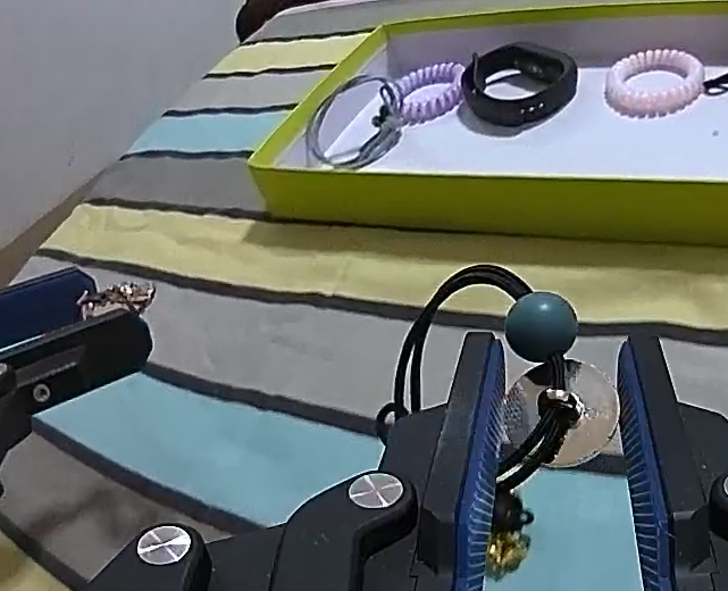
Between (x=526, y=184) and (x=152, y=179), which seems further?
(x=152, y=179)

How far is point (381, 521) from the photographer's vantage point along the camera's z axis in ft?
0.252

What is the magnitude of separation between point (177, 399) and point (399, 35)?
0.259 m

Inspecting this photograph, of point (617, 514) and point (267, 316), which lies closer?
point (617, 514)

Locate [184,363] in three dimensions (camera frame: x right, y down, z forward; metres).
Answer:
(-0.082, 0.032, 0.309)

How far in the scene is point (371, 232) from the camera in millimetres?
319

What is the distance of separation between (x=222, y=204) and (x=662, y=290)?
0.828 feet

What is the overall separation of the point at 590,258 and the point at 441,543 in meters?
0.201

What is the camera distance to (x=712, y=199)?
21.9 centimetres

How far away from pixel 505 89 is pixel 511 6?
0.369 feet

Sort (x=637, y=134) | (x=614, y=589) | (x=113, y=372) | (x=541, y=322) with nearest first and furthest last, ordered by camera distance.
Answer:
(x=541, y=322)
(x=614, y=589)
(x=113, y=372)
(x=637, y=134)

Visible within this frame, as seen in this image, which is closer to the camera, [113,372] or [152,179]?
[113,372]

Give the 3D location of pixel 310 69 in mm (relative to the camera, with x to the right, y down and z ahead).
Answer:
(-43, -159, 486)

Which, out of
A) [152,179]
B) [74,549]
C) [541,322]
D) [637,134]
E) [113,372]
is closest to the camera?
[541,322]

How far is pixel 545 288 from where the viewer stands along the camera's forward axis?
25.4cm

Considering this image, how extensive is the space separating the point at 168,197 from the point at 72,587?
0.252m

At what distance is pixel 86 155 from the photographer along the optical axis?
1.589 metres

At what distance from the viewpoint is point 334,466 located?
0.239m

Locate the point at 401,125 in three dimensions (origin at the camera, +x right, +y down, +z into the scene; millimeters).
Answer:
(19, -93, 377)

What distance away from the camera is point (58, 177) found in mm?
1571

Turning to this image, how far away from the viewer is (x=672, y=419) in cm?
8.6

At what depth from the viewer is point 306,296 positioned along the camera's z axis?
30.7 centimetres

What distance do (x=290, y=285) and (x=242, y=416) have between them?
0.070 meters
